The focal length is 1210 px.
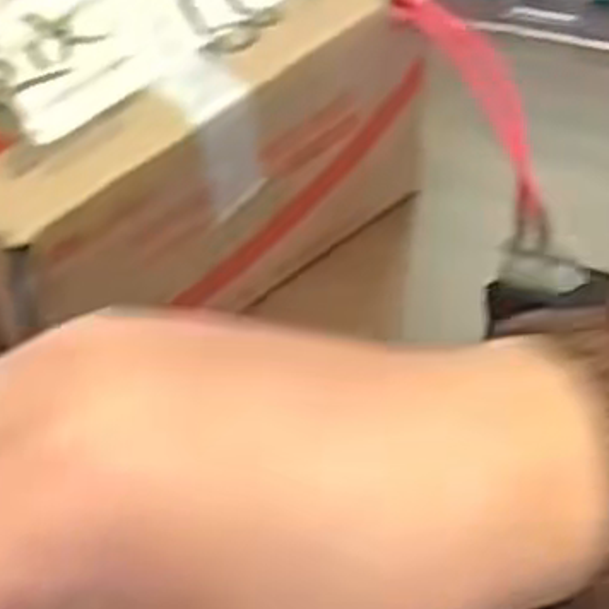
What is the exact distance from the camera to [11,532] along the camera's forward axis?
0.162m

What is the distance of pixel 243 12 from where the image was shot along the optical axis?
0.336 metres

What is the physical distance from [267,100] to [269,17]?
24 millimetres

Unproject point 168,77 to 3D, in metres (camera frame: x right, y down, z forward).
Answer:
(-0.036, -0.060, 0.324)

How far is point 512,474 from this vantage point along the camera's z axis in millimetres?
187

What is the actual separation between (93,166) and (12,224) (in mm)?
26

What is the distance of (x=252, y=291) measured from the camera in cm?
38.4

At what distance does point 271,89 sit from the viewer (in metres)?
0.327

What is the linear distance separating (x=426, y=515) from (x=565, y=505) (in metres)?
0.026

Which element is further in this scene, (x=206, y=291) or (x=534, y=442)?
(x=206, y=291)

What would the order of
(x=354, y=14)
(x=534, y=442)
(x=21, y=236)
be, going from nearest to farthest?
1. (x=534, y=442)
2. (x=21, y=236)
3. (x=354, y=14)

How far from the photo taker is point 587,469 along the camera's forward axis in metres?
0.192

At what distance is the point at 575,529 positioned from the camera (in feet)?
0.623

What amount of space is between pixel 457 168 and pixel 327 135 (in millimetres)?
72

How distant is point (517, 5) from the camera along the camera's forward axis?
18.26 inches

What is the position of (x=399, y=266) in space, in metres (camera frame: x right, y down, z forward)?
(0.032, -0.013, 0.412)

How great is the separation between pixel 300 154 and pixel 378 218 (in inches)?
2.47

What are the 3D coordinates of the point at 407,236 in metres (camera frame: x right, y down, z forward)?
(0.035, -0.023, 0.413)

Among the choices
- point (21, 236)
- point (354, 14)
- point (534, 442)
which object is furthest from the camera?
point (354, 14)

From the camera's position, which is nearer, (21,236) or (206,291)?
(21,236)

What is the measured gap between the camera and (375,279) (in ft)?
1.345

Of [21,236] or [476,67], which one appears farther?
[476,67]
